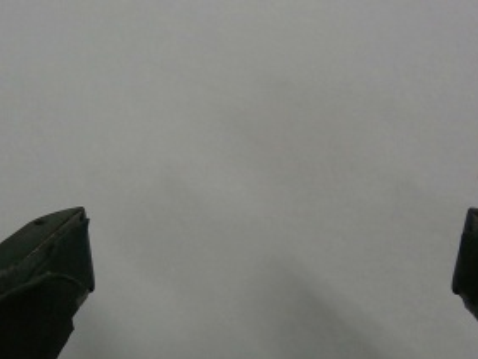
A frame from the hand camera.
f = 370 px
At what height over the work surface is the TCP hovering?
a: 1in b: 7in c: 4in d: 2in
d
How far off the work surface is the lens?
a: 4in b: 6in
b
